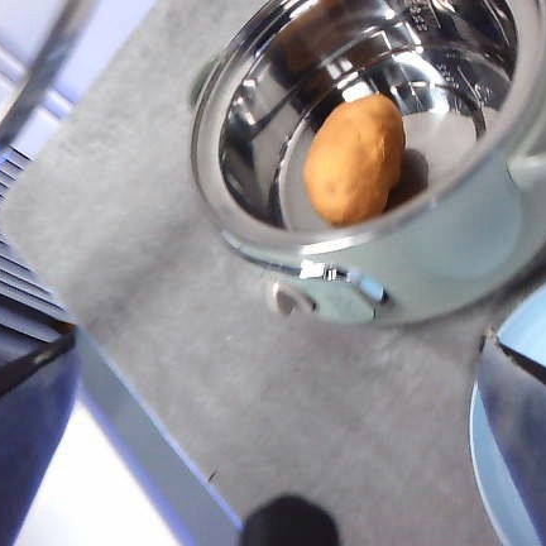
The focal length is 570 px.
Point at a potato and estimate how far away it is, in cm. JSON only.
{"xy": [355, 158], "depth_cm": 37.1}
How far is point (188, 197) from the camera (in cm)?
59.6
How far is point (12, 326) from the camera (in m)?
1.60
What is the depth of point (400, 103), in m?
0.46
